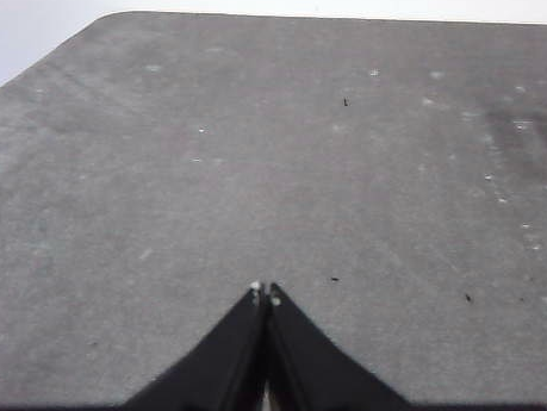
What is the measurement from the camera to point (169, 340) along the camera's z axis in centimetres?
27.6

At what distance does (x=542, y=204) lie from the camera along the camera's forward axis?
381mm

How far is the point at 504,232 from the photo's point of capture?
0.35 m

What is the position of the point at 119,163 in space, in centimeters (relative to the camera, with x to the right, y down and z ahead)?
(-11.8, -3.2, 41.4)

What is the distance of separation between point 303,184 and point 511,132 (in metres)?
0.20

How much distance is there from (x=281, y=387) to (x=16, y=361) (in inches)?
8.30

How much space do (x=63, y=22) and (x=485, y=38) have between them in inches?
22.27

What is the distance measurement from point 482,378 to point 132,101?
38.3 centimetres

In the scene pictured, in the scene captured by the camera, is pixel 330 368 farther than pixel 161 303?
No

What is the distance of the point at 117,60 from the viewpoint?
0.60 m

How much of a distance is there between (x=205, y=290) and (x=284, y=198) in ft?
0.34

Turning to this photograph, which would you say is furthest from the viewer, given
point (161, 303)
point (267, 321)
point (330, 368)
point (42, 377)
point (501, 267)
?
point (501, 267)

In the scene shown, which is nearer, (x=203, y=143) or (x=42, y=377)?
(x=42, y=377)

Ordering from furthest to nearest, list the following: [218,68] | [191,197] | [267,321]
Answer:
1. [218,68]
2. [191,197]
3. [267,321]

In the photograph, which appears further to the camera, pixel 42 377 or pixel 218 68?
pixel 218 68

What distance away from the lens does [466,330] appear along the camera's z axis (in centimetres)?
28.6

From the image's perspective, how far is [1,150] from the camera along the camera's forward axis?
43.0cm

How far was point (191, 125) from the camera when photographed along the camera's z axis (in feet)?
1.54

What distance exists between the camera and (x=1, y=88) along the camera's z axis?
53.1 cm

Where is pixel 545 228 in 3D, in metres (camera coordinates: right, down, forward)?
(0.177, 0.015, 0.359)

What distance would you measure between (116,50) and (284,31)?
21.2 cm

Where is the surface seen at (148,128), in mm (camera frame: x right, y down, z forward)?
(-108, -67, 464)

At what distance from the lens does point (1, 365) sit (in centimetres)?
26.2
